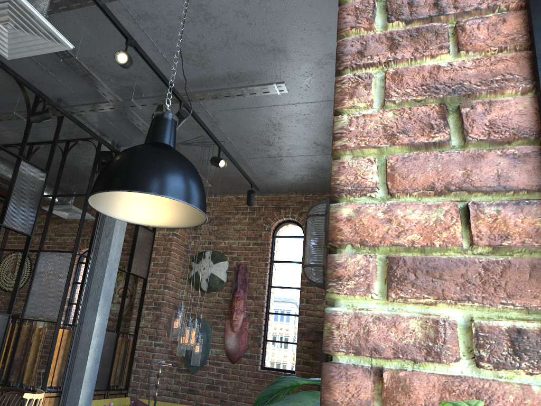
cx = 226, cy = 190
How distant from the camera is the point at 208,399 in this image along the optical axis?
5.30m

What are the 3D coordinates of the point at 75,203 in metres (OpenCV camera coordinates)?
(-2.02, 0.16, 6.24)

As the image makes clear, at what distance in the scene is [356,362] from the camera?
54 cm

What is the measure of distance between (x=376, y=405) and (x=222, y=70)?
126 inches

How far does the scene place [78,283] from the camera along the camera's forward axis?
6.65 m

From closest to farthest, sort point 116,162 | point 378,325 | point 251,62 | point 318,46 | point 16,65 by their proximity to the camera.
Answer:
point 378,325 < point 116,162 < point 318,46 < point 251,62 < point 16,65

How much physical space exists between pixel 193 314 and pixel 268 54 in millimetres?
3563

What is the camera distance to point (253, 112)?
405cm

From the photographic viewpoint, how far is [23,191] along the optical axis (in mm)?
3957

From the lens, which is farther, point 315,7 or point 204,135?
point 204,135

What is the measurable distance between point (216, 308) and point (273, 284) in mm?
746

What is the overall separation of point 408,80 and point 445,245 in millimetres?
230

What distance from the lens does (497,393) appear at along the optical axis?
0.47m

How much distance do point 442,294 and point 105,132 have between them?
4574mm

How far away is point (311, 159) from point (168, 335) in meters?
2.70

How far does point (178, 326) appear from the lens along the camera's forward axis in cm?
397

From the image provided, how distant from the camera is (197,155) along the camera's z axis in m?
5.08

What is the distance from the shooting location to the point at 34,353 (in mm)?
4288

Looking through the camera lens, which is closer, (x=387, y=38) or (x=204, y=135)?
(x=387, y=38)

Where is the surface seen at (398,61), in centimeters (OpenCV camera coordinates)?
(24, -18, 65)

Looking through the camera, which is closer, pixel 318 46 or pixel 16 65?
pixel 318 46

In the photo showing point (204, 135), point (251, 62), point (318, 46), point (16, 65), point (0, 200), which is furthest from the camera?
point (0, 200)

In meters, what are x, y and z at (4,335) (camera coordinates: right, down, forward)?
(-1.78, 1.16, 3.74)
